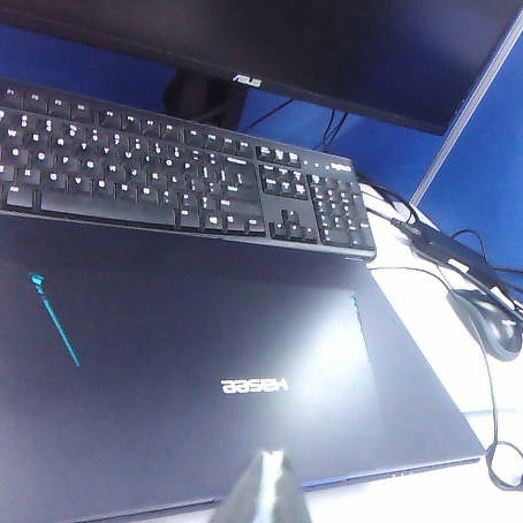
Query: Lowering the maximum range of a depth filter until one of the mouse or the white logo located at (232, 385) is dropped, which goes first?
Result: The mouse
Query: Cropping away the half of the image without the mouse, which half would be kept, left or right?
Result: Right
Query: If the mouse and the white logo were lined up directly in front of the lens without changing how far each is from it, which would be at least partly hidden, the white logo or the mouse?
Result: The mouse
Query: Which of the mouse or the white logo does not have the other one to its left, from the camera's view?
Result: The white logo
